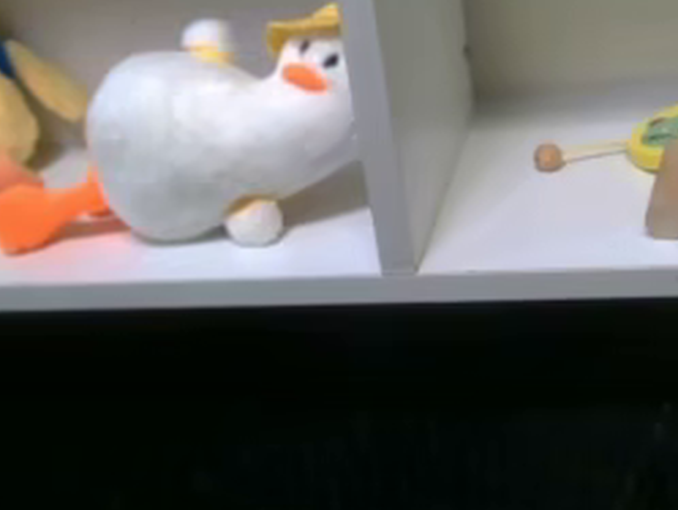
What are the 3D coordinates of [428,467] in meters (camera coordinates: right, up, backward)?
(0.037, -0.086, -0.362)

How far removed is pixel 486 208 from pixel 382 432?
0.358ft

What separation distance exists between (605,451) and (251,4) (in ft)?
0.91

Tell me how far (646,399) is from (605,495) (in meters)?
0.06

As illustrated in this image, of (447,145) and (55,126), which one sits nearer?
(447,145)

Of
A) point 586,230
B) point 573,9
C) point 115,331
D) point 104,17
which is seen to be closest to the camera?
point 586,230

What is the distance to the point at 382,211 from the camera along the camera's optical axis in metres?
0.31

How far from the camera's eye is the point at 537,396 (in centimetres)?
38.6

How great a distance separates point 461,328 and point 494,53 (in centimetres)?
14.5

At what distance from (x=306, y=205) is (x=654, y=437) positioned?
0.561ft

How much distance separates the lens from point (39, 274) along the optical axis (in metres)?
0.37

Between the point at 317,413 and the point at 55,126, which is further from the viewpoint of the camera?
the point at 55,126

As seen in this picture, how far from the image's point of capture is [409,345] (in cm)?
44.2

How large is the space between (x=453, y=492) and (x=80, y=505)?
16.0cm

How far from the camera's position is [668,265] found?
0.953 feet

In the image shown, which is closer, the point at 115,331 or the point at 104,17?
the point at 104,17

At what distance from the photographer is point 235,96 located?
346mm

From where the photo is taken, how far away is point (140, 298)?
35.5cm

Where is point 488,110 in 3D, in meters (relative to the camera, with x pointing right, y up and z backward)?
(0.078, 0.074, -0.452)

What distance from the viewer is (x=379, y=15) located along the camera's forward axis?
282 millimetres

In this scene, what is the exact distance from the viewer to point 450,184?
37.8 cm

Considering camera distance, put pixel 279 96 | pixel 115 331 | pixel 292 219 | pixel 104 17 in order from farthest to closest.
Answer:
pixel 115 331 → pixel 104 17 → pixel 292 219 → pixel 279 96

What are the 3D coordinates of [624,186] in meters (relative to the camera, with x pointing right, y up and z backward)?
(0.115, 0.027, -0.347)
